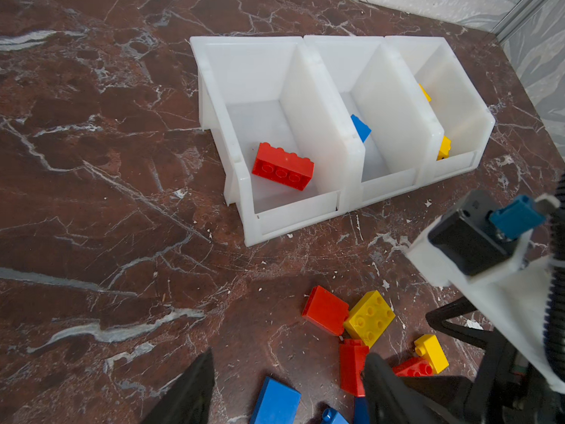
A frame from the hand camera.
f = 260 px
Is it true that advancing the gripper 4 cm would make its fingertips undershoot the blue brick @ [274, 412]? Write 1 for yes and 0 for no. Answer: 1
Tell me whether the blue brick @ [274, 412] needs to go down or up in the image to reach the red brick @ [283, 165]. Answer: Up.
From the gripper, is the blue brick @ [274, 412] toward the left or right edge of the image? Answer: Left.
